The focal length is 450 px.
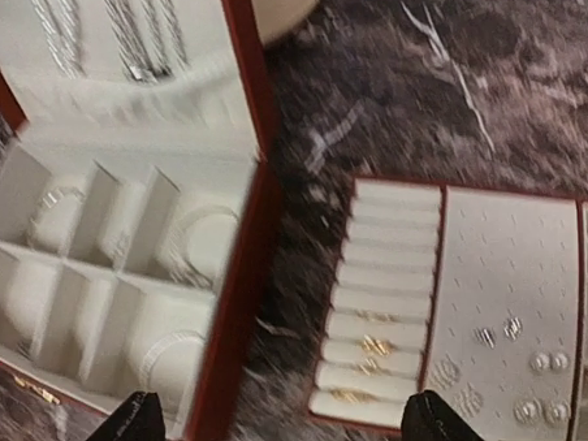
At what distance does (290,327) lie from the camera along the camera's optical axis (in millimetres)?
278

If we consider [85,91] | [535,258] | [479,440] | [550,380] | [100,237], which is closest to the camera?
[479,440]

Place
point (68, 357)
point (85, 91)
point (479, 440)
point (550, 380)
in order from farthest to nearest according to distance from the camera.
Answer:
point (68, 357) > point (85, 91) > point (550, 380) > point (479, 440)

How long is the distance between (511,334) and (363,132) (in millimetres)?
178

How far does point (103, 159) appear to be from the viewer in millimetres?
310

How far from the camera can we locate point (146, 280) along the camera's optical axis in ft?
0.884

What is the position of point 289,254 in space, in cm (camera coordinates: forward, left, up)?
(29.7, 0.3, -2.3)

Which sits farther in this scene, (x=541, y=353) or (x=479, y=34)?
(x=479, y=34)

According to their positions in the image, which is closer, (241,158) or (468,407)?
(468,407)

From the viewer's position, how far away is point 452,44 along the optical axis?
0.340 metres

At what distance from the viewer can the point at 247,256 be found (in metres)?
0.253

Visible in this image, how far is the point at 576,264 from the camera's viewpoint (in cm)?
23.2

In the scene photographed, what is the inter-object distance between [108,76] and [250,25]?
0.108 metres

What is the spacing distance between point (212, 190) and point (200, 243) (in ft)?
0.129

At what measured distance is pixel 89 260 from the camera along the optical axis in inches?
12.38

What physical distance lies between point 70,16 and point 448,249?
0.268 metres

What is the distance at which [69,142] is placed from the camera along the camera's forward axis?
299 mm

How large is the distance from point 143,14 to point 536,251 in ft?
0.875

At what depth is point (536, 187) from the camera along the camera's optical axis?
0.278 meters

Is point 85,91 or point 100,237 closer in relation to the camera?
point 85,91

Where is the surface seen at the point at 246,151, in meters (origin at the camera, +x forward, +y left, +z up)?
(0.267, 0.029, 0.042)

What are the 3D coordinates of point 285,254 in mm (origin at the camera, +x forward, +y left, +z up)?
(298, 6, -23)

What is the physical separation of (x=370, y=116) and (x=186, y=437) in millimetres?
251
